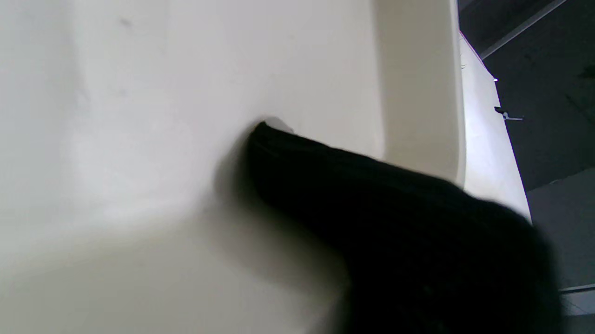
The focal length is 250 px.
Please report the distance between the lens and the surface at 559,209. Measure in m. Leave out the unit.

1.709

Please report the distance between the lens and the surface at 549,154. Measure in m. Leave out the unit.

1.806

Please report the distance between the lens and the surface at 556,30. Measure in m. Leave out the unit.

1.768

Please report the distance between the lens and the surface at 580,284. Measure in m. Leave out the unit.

1.528

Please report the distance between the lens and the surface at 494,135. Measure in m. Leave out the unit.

0.648

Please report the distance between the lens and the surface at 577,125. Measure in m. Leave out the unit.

1.745

